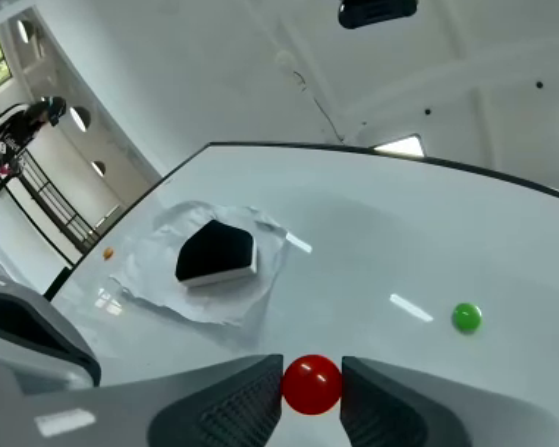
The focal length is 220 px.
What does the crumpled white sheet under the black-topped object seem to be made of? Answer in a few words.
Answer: Thin paper or tissue
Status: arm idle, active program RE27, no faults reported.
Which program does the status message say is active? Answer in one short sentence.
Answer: The active program is RE27.
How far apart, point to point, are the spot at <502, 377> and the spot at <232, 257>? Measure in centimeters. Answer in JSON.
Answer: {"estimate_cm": 32.4}
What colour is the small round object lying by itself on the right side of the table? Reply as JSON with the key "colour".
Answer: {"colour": "green"}
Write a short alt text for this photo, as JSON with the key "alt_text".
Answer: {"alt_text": "A tilted view of a glossy white table with a few small objects on it, seen from above a gripper's two dark fingers."}
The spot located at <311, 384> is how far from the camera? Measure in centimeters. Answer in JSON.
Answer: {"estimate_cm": 9.2}
